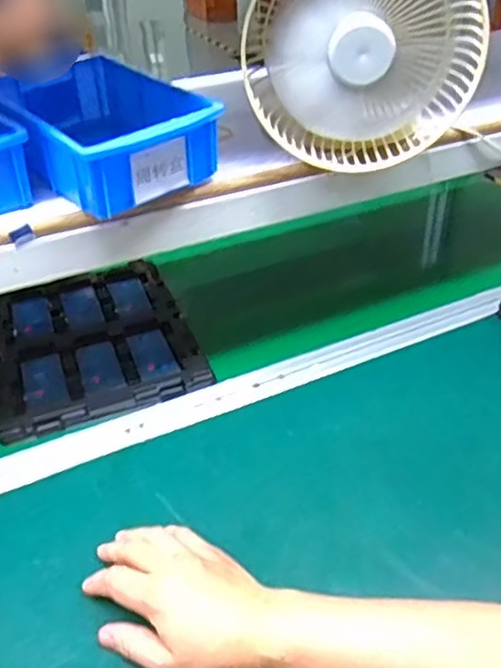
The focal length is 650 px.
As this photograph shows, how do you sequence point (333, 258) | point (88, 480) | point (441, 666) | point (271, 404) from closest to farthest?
point (441, 666) → point (88, 480) → point (271, 404) → point (333, 258)

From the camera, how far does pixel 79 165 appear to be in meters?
0.489

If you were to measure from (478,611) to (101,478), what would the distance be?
0.334m

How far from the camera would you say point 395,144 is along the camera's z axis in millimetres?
589

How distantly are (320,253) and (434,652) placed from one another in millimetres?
851

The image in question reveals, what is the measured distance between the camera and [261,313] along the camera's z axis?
121.2 cm

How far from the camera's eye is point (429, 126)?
0.570 m

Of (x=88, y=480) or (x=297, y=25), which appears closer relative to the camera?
(x=297, y=25)

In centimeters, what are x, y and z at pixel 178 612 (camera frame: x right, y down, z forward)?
(-4.8, 18.8, 45.4)

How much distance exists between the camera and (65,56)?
1.215 metres

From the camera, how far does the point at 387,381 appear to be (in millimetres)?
692

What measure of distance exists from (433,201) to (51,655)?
0.945 m

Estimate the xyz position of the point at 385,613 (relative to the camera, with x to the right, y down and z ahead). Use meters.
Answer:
(0.089, 0.183, 0.439)

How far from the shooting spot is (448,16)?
0.530 metres

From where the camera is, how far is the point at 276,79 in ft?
1.809

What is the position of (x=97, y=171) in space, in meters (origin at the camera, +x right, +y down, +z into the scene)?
(-0.114, -0.121, 0.485)

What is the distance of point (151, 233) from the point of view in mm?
560

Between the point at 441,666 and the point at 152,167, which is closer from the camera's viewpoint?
the point at 441,666

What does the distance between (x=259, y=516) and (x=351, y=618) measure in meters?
0.146

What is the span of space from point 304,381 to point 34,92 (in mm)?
398

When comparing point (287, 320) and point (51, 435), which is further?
point (287, 320)

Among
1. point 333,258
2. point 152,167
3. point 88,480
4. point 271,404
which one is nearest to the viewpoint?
point 152,167

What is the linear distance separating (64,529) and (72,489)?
43mm
